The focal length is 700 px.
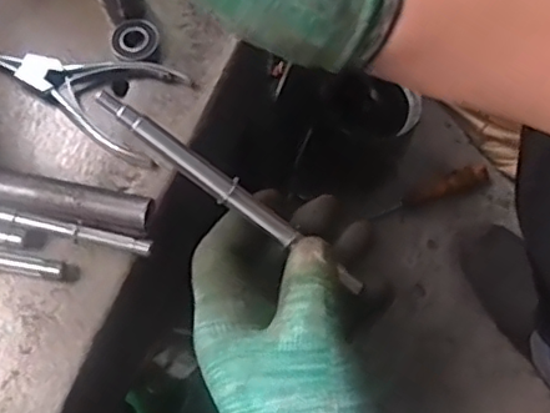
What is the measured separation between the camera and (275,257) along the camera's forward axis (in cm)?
35.2

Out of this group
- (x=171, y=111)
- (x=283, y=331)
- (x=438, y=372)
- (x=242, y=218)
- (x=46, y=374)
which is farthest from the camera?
(x=438, y=372)

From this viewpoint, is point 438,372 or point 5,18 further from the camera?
point 438,372

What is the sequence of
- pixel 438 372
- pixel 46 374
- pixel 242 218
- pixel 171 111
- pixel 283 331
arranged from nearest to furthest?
pixel 283 331
pixel 242 218
pixel 46 374
pixel 171 111
pixel 438 372

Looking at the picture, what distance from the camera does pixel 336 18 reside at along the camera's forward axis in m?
0.33

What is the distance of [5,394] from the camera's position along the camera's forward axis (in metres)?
0.40

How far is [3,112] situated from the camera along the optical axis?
1.531 ft

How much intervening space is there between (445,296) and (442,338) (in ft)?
0.17

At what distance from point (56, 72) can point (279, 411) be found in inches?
11.21

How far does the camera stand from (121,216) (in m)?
0.42

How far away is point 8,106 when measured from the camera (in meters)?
0.47

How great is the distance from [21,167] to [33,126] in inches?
1.18

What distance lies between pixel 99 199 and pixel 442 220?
576 millimetres

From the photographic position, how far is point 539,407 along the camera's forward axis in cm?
82.7

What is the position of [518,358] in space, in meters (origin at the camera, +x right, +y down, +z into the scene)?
(0.289, 0.181, 0.849)

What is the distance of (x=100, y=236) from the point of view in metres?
0.42

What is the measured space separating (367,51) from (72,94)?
21.9 centimetres

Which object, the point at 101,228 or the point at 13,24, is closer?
the point at 101,228

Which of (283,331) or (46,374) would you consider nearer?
(283,331)

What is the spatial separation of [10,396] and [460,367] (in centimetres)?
58.0

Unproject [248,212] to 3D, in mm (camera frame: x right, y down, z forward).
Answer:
(-13, 3, 349)

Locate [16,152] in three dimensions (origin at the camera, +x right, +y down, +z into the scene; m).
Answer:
(-0.171, -0.036, 0.457)

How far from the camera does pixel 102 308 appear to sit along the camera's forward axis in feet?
1.40
